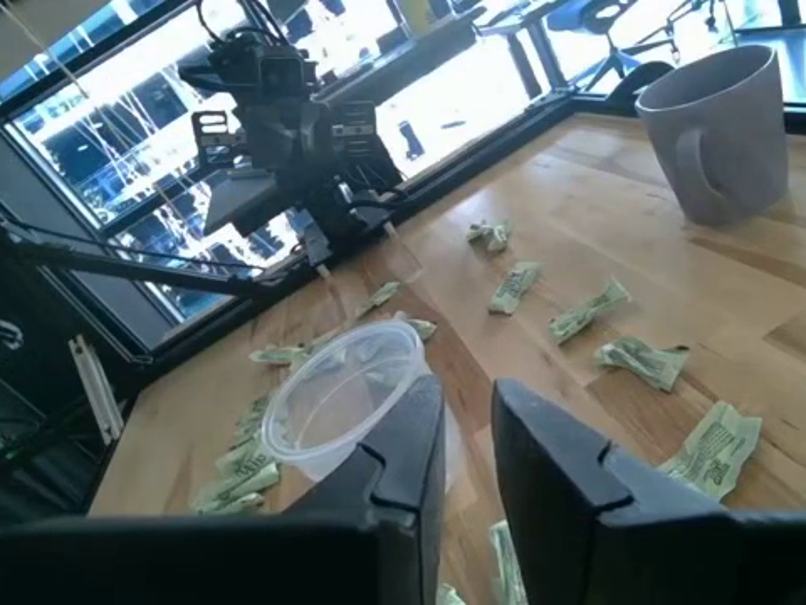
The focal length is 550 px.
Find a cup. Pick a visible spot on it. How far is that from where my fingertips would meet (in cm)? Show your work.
Where the fingertips would meet: pixel (474, 396), depth ≈ 10.9 cm
Cup: pixel (709, 108), depth ≈ 33.7 cm
Forward = object depth - fingertip depth = 33.7 - 10.9 = 22.8 cm
Right of the fingertips ≈ 16.9 cm
Down from the fingertips ≈ -14.0 cm
Distance = √(forward² + right² + down²) = √(22.8² + 16.9² + (-14.0)²) = 31.6 cm
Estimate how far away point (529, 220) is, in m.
0.555
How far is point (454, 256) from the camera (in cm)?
57.8
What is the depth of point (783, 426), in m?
0.252
